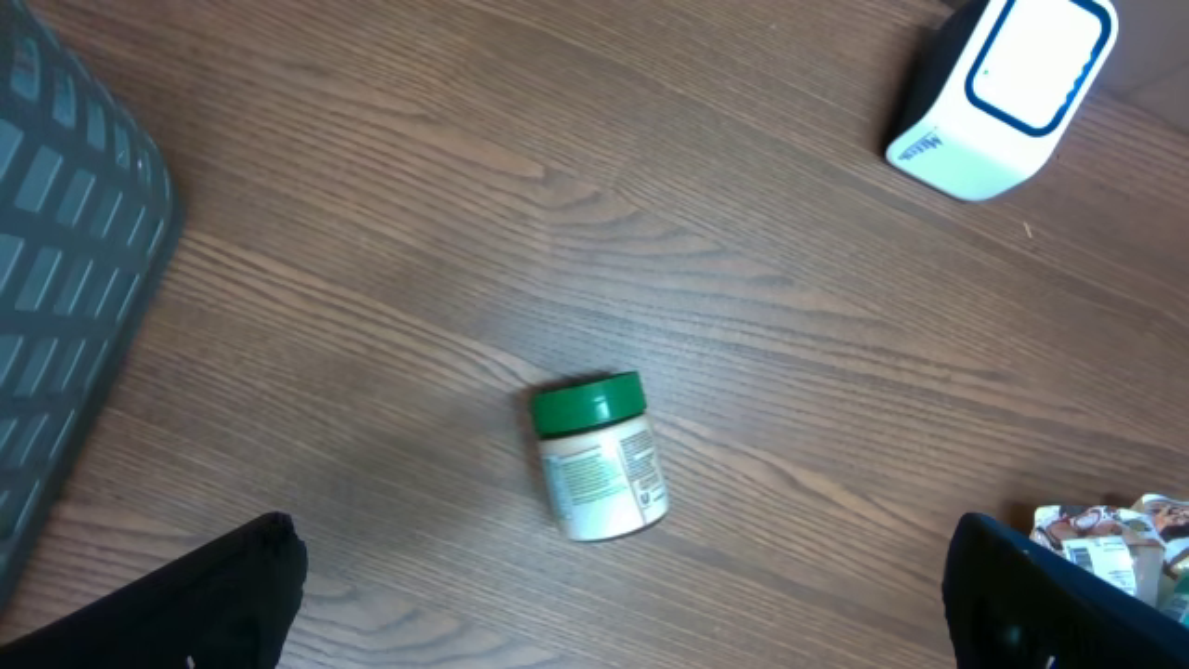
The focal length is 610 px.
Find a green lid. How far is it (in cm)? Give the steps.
Pixel: (584, 407)
Edge pixels: (534, 418), (641, 393)
Size in pixels = √((641 - 534)² + (418 - 393)²) = 110 px
Physical size ≈ 6.1 cm
Distance from the camera = focal length · physical size / size in pixels = 610 · 6.1 / 110 = 33.8 cm
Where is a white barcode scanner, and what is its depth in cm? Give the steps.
Pixel: (1013, 62)
Edge pixels: (933, 47), (1069, 119)
Size in pixels = √((1069 - 933)² + (119 - 47)²) = 154 px
Physical size ≈ 10.1 cm
Distance from the camera = focal length · physical size / size in pixels = 610 · 10.1 / 154 = 40.0 cm
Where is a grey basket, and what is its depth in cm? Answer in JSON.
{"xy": [88, 197], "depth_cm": 25.0}
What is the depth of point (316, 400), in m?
0.36
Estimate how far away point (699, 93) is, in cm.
42.0
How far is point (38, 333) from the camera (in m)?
0.25
